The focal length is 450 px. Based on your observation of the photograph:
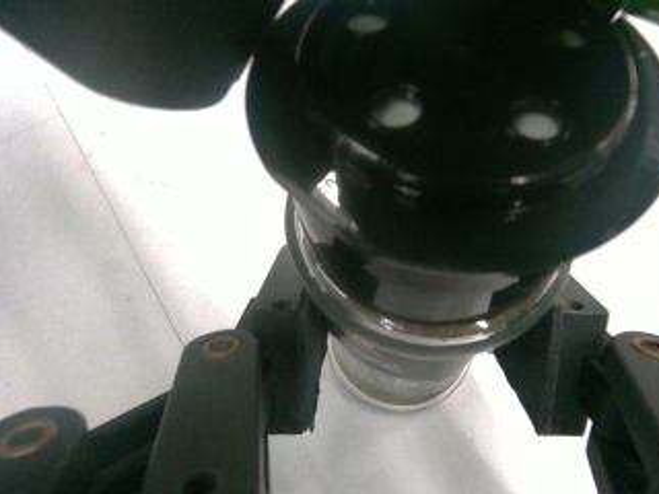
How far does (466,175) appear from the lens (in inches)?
1.50

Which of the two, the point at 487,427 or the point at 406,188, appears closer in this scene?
the point at 406,188

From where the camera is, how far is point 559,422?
0.234ft

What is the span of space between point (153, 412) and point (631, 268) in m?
0.14

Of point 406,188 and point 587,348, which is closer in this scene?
point 406,188

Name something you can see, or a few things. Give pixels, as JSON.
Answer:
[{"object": "small glass jar", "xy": [417, 348]}]

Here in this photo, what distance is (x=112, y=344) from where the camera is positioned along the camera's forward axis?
14.3 centimetres

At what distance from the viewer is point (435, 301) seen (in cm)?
5.2

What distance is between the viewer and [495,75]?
4.1 cm

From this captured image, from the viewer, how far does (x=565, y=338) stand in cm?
6.9

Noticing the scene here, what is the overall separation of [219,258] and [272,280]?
7.5cm

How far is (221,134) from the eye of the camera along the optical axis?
0.581ft

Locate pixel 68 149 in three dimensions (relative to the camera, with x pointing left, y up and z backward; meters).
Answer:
(0.100, 0.038, -0.181)

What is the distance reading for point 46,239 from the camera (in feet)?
0.54

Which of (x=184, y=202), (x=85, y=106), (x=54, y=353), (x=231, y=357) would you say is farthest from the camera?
(x=85, y=106)

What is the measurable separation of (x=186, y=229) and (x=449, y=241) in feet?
0.44

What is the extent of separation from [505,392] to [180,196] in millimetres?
126

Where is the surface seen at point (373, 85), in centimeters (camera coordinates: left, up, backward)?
(-0.4, 1.5, -4.2)
